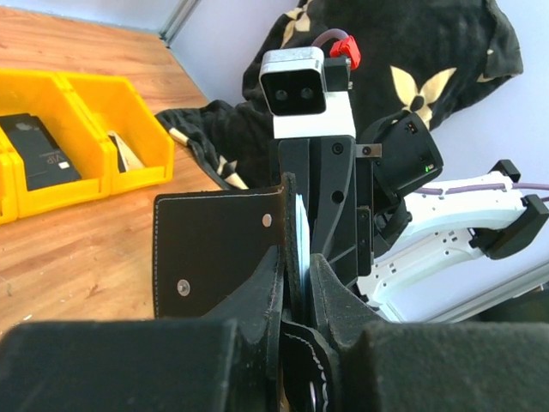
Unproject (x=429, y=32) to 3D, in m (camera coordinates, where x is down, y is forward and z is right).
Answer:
(-0.290, 0.598, 0.258)

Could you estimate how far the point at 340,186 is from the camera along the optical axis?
23.6cm

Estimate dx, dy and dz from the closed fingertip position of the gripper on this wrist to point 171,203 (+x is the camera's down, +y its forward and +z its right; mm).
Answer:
(-21, 22, -57)

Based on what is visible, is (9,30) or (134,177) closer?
(134,177)

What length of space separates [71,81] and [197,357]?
24.46 inches

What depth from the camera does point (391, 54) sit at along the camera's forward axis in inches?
24.17

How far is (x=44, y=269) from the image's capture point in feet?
1.48

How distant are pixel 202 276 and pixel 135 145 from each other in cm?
53.8

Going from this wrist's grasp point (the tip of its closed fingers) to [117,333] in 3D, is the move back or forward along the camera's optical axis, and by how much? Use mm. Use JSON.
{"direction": "back", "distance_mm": 114}

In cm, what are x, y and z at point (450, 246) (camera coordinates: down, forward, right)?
(5.9, 52.0, 25.7)

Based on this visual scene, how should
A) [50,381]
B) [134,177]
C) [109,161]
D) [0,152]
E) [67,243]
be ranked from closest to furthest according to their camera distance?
1. [50,381]
2. [0,152]
3. [67,243]
4. [109,161]
5. [134,177]

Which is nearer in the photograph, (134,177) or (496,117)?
(134,177)

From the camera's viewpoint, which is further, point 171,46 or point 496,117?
point 171,46

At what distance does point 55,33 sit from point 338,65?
2.193ft

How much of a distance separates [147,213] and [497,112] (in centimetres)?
68.9

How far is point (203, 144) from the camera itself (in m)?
0.77

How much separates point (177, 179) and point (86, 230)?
0.21 metres

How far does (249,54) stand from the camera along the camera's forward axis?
36.55 inches

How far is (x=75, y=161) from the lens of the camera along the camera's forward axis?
534 millimetres

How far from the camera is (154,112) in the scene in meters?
0.76

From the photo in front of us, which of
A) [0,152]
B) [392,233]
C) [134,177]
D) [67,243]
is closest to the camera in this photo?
[392,233]

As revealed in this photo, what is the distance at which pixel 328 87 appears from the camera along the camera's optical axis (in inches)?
10.16

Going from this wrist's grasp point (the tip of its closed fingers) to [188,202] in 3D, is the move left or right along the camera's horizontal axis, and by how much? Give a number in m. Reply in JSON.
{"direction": "left", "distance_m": 0.049}

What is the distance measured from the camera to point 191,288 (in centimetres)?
16.5

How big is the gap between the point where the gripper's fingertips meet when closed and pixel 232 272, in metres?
0.03

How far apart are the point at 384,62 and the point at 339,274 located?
1.613 feet

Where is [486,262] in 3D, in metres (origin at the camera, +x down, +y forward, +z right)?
(0.128, 0.808, 0.486)
